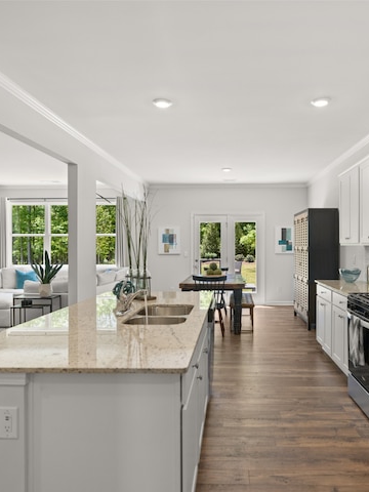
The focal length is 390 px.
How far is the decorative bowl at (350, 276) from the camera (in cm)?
457.8
